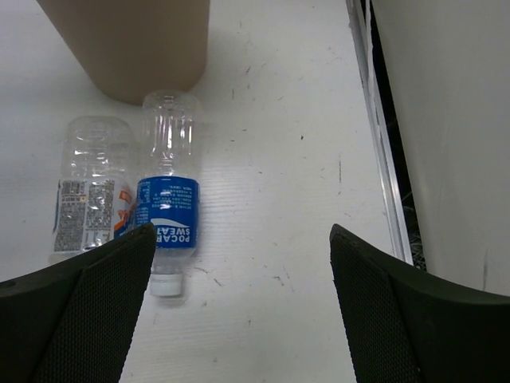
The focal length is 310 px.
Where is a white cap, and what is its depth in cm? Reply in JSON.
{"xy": [165, 285], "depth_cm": 30.0}
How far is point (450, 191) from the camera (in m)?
0.381
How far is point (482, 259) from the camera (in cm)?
33.6
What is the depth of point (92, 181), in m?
0.292
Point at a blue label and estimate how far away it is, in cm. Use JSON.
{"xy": [167, 199], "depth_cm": 29.9}
